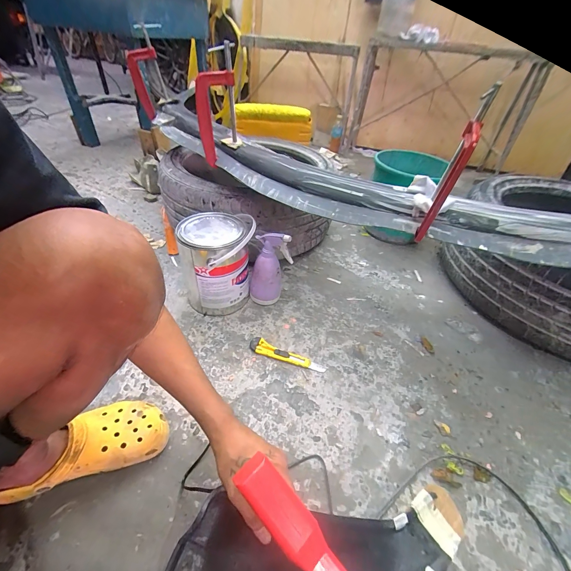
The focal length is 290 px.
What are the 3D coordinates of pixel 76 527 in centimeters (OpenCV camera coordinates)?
(-30.3, 35.1, 41.6)

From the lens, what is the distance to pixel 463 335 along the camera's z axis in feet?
2.490

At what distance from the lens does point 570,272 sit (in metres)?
0.610

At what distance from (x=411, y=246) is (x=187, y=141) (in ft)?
2.701

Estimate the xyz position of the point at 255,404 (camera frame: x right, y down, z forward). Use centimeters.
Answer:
(-5.9, 23.6, 57.1)

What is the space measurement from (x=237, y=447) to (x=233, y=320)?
15.48 inches

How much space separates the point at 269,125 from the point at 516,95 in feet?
4.527

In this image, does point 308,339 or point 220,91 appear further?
point 220,91

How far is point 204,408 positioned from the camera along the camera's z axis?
36.3 centimetres

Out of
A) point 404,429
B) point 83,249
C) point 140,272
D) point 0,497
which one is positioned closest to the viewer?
point 83,249

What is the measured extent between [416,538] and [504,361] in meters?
0.533

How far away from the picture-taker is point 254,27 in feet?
5.123

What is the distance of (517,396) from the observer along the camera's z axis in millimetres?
633

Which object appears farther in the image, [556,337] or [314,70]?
[314,70]

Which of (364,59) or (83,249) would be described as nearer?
(83,249)

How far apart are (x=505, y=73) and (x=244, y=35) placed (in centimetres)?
150.1

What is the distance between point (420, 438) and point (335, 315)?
0.335 meters

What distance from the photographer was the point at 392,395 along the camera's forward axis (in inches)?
24.02

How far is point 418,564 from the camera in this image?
33.1cm

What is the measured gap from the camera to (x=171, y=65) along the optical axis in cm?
220.1

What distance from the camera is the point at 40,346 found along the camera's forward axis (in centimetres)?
20.4

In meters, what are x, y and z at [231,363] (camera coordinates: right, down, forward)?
(-0.120, 0.173, 0.637)

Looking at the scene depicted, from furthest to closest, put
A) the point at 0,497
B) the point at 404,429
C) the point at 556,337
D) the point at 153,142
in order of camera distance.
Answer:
the point at 153,142
the point at 556,337
the point at 404,429
the point at 0,497
